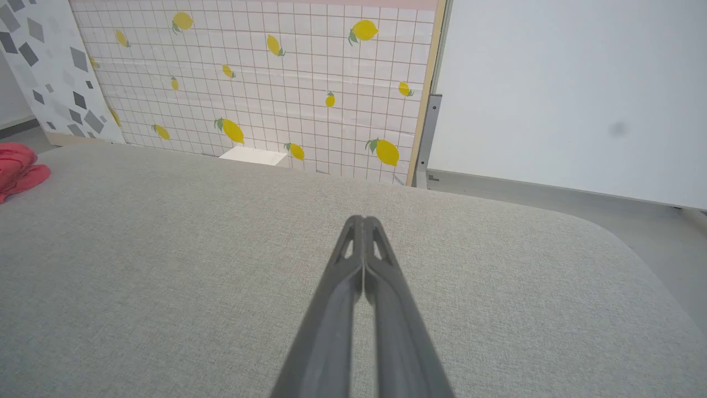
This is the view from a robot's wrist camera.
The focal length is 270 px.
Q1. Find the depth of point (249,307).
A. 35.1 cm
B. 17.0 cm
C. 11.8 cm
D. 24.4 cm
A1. D

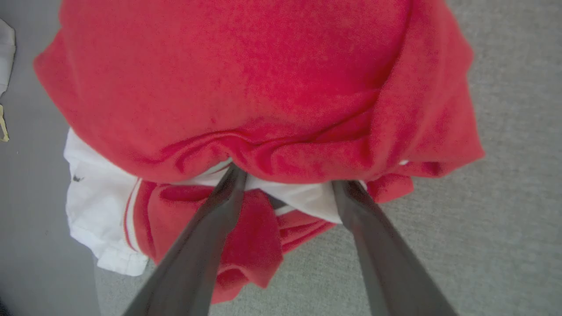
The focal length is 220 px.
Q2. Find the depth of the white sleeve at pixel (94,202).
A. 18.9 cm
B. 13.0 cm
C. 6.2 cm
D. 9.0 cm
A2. B

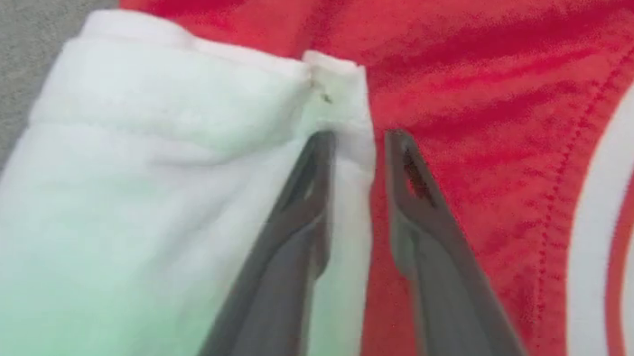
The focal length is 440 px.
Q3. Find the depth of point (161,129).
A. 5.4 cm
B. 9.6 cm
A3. B

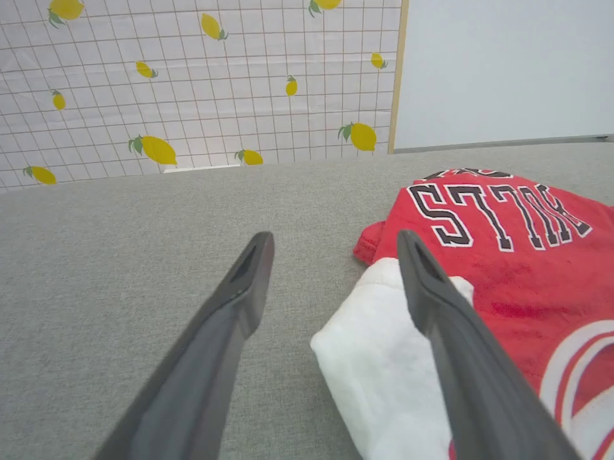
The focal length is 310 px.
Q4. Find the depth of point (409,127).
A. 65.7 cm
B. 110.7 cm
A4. B

